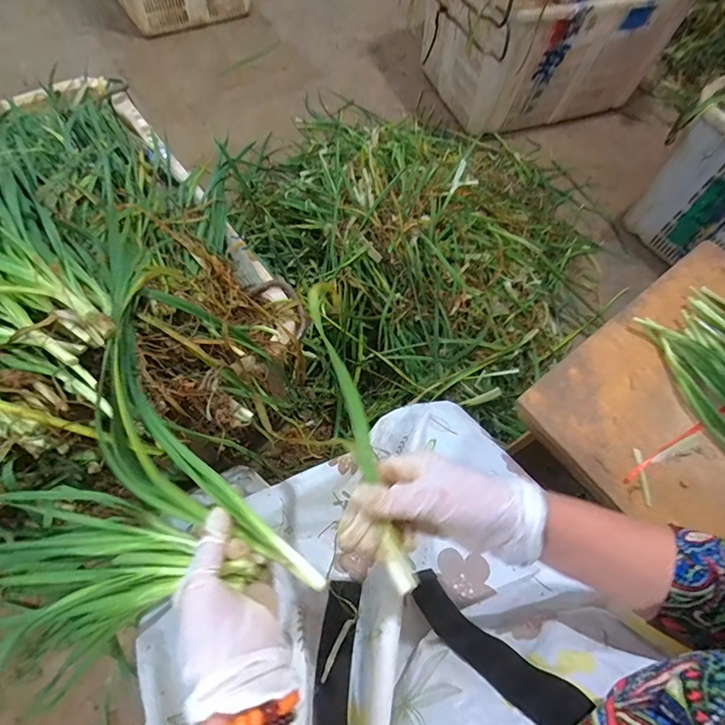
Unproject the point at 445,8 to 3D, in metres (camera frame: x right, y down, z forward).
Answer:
(0.211, -0.899, 1.125)

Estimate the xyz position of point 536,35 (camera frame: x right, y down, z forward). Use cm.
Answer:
(39.4, -74.4, 100.6)

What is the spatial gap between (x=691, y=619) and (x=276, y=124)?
1408mm

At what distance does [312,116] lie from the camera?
1.325 meters

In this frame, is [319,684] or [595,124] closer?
[319,684]

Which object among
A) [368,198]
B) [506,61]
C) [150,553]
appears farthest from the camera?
[506,61]

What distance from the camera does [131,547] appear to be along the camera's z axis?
1.126ft

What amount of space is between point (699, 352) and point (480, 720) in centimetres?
46.1

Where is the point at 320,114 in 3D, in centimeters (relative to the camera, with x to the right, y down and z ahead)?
(-12.6, -74.6, 132.7)

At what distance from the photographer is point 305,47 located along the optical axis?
1.497 meters

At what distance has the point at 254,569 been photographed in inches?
12.58

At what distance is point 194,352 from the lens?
0.503 metres

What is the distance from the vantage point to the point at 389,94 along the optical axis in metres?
1.385

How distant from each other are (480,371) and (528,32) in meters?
0.784

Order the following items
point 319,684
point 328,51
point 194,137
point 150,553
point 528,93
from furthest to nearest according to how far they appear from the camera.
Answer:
1. point 328,51
2. point 194,137
3. point 528,93
4. point 319,684
5. point 150,553

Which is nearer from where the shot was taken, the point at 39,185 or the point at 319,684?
the point at 319,684

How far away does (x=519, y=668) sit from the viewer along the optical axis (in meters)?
0.310

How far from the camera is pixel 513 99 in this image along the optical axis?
3.881 ft

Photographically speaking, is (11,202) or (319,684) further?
(11,202)

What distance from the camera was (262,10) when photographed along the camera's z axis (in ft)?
5.088

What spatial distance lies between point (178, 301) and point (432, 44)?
1.161m

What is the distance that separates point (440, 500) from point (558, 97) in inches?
52.26

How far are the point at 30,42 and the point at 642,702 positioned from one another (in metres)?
2.128
